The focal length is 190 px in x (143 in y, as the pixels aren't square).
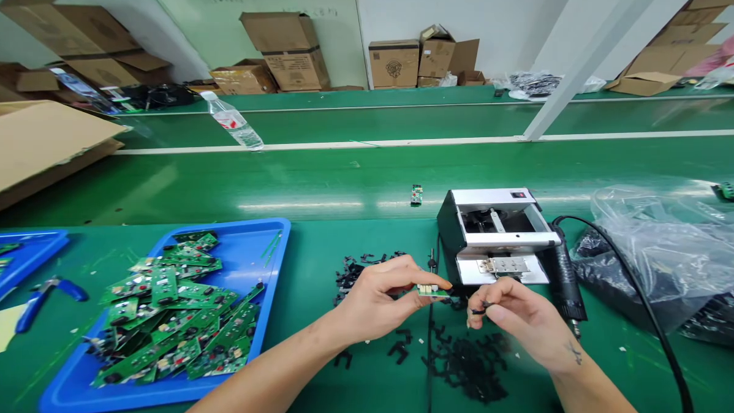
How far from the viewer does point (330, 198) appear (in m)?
0.54

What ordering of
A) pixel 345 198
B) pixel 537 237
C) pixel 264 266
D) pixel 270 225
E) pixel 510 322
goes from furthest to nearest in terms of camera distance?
pixel 345 198
pixel 270 225
pixel 264 266
pixel 537 237
pixel 510 322

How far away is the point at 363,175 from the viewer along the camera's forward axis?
587mm

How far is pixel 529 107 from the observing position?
85.1cm

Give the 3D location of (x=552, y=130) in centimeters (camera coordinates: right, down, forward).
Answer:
(106.7, -58.5, 96.3)

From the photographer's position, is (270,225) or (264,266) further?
(270,225)

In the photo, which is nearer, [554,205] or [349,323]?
[349,323]

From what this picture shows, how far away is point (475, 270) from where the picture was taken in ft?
0.91

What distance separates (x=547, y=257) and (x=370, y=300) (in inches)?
14.24

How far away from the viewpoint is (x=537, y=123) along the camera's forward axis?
54.7cm

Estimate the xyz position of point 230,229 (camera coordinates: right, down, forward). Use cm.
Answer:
(-30.5, 6.9, 48.2)

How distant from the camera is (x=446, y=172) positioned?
1.826ft

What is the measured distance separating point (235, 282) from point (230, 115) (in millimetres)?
633

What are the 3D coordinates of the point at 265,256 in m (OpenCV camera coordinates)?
(-0.207, 0.137, 0.434)

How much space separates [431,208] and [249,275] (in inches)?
16.91

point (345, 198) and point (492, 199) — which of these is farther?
point (345, 198)

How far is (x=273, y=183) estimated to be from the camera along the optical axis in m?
0.63

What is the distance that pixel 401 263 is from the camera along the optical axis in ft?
0.74

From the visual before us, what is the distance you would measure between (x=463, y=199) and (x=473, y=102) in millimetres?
1048

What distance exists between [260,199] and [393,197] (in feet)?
1.21

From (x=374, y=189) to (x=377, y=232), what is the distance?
0.564ft

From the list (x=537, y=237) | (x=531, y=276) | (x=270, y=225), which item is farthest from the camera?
(x=270, y=225)

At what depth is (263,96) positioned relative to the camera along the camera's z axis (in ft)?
3.98
